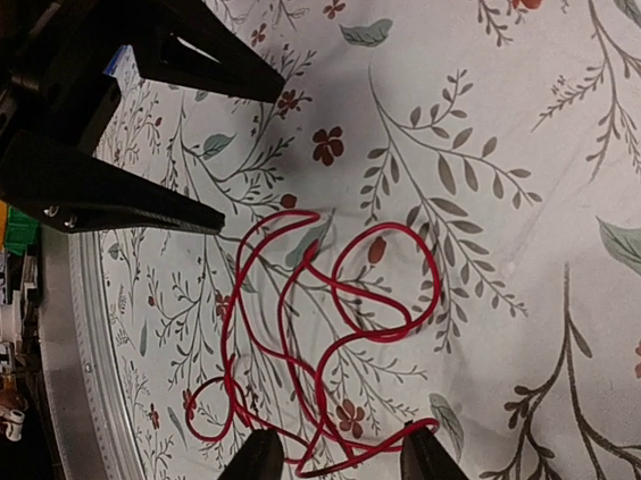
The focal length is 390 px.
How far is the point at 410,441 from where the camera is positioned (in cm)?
7.8

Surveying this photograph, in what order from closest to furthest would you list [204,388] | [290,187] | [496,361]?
[496,361] < [290,187] < [204,388]

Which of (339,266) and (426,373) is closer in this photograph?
(426,373)

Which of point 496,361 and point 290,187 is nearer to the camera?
point 496,361

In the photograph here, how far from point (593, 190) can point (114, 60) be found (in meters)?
0.501

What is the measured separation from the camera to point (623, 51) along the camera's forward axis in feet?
0.254

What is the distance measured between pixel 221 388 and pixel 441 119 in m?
0.163

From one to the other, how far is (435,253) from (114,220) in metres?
0.121

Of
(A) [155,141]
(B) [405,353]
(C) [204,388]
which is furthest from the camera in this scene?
(A) [155,141]

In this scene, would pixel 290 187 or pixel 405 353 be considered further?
pixel 290 187

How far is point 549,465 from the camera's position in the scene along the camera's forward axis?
84 millimetres

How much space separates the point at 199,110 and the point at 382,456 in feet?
0.693

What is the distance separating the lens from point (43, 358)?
0.637 m

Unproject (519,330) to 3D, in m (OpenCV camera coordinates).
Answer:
(0.055, 0.025, 0.096)

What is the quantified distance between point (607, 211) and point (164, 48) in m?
0.174

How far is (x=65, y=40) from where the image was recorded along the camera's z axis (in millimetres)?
98

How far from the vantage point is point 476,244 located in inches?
4.22

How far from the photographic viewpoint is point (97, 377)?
1.117 feet

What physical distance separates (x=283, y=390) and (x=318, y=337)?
3.3cm

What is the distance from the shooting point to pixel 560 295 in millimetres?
89

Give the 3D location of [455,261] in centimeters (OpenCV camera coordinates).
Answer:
(4.0, 0.6, 11.1)

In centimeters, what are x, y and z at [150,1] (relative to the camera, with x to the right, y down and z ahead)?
(-6.3, -8.8, 11.5)

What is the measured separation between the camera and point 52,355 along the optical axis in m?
0.545
